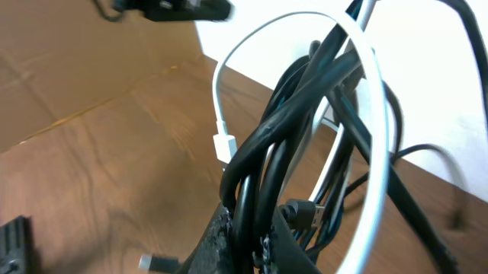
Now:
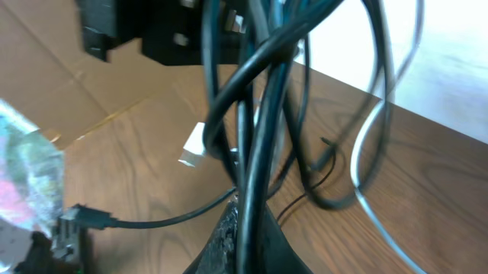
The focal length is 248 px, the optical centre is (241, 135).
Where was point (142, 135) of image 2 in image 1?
[99, 143]
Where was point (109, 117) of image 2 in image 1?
[58, 122]
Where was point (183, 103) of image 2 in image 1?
[144, 112]
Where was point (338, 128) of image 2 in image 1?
hidden
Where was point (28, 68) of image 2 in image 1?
out of view
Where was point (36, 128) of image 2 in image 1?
out of view
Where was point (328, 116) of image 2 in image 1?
hidden
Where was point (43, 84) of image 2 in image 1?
out of view
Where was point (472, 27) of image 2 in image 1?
[391, 69]
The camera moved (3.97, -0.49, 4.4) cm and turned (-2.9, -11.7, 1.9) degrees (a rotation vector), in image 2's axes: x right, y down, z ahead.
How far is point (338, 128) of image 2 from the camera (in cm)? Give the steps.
In image 1: hidden, so can't triangulate
Depth by eye ≈ 55.9 cm
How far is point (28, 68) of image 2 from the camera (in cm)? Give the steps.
In image 1: out of view, so can't triangulate
Depth by eye ≈ 74.0 cm
